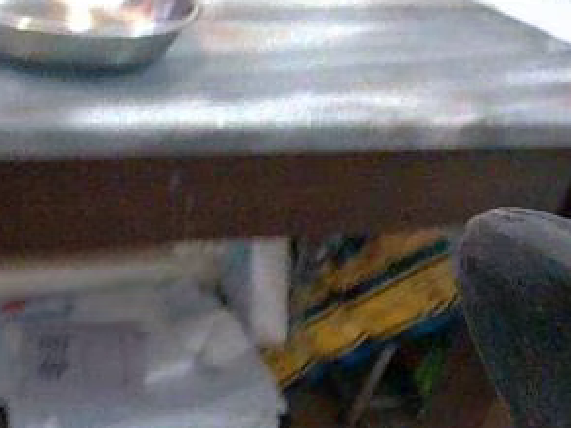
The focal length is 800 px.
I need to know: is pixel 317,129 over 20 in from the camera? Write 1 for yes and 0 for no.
0
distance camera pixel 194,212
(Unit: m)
Close to 0.43 m.
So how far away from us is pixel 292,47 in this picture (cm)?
52 cm, roughly.
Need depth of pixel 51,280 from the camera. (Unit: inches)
38 in or so.
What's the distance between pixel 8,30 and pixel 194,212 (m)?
Straight line: 0.14 m.
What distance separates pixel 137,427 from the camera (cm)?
Looks like 84 cm.
